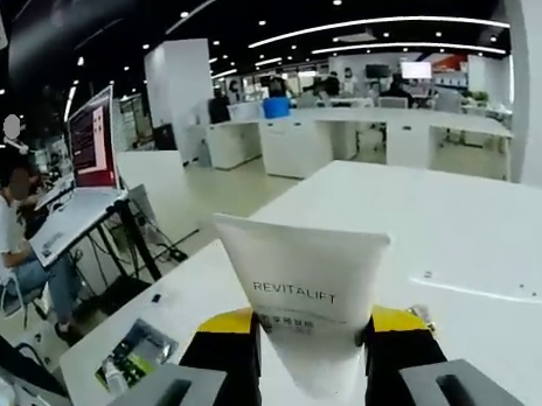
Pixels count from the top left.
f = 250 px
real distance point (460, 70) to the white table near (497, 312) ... 5.92 meters.
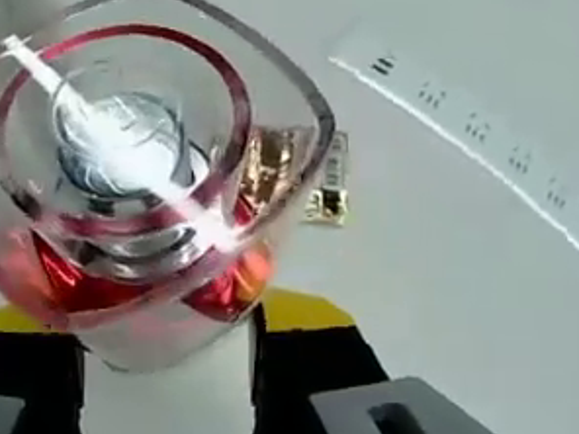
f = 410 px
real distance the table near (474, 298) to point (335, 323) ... 0.16 meters.
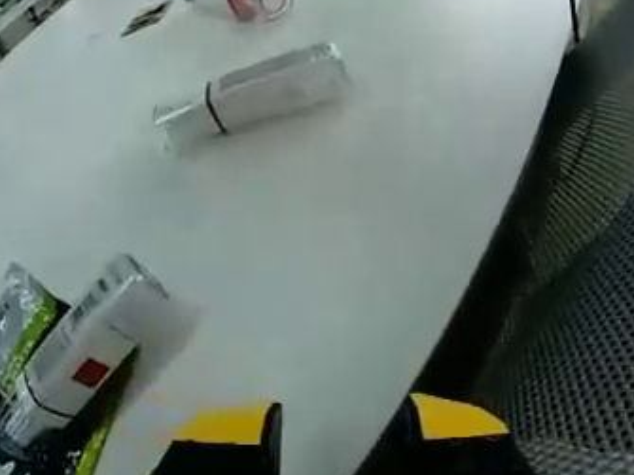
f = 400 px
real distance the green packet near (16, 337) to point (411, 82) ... 0.29 meters.
